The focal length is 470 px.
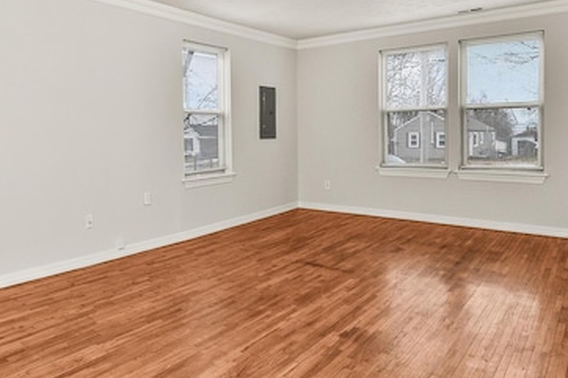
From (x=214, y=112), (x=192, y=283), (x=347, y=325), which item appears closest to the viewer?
(x=347, y=325)

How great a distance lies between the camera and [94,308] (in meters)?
3.23

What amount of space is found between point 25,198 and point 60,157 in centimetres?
46

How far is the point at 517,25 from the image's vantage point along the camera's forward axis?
562cm

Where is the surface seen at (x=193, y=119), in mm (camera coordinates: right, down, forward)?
(-1086, -826, 5474)

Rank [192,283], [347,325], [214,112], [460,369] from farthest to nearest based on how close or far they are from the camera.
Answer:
[214,112]
[192,283]
[347,325]
[460,369]

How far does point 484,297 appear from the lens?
3.74 m

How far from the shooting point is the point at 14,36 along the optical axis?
11.4ft

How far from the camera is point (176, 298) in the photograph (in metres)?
3.47

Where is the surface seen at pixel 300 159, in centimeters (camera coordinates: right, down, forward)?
(22, -48, 731)

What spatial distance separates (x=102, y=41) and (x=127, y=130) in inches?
35.4

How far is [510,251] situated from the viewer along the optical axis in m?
5.07

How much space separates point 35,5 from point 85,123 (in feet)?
3.59

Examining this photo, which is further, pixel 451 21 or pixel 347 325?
pixel 451 21

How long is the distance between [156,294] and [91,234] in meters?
1.15

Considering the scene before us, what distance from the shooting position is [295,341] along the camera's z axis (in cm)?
287

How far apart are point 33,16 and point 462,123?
4.97 meters

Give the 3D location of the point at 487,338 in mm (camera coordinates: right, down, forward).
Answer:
(1152, 846, 3052)

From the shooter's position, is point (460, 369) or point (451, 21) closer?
point (460, 369)

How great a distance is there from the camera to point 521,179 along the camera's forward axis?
5.80m

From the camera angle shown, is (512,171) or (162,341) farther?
(512,171)

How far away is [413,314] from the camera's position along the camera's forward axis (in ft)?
11.0

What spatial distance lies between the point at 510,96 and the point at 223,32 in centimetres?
345
